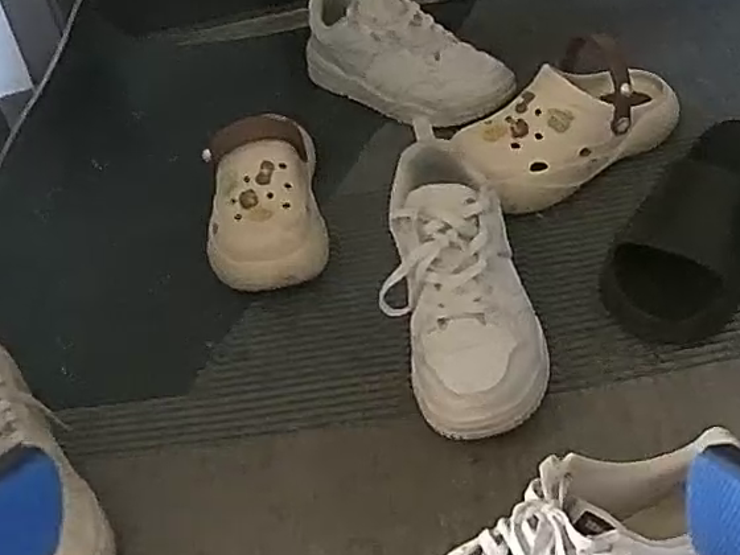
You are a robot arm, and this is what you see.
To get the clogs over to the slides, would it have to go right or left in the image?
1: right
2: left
1
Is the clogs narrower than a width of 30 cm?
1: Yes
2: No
1
